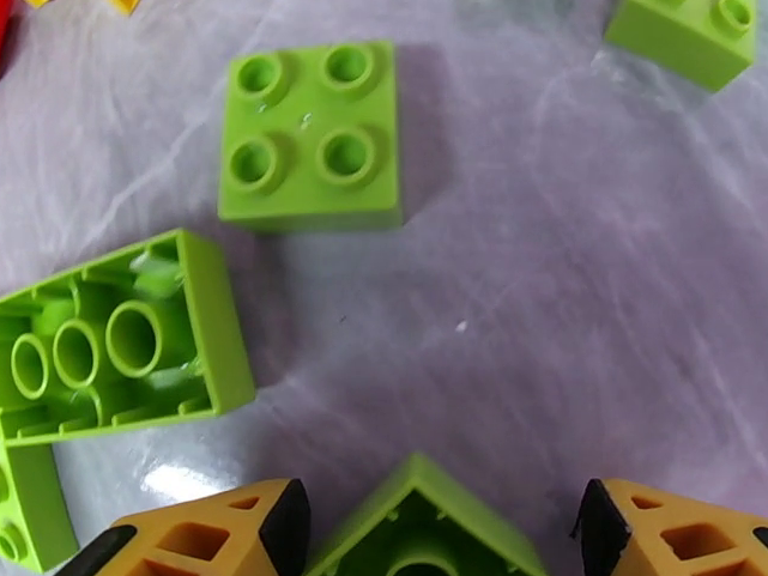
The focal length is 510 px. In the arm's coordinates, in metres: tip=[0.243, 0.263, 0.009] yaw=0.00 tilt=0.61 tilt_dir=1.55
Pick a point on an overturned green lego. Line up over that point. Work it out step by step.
Overturned green lego: pixel (422, 557)
Going straight down, the gripper lands at: (451, 505)
Offset right in the picture ≈ -0.005 m
Offset up in the picture ≈ -0.002 m
Picture right, in the arm's axes = (cos(yaw), sin(yaw)) = (cos(0.00), sin(0.00)) = (1.000, 0.000)
Picture up, in the arm's axes = (-sin(yaw), cos(yaw)) = (0.000, 1.000)
Move = offset right * picture right + offset up * picture up = -0.005 * (1.000, 0.000) + (-0.002) * (0.000, 1.000) = (-0.005, -0.002) m
New position = tip + move = (0.243, 0.263) + (-0.005, -0.002) = (0.238, 0.261) m
Distance to move = sqrt((-0.005)^2 + (-0.002)^2) = 0.005 m
Lined up already (within 0.02 m)? 0.005 < 0.02, so yes
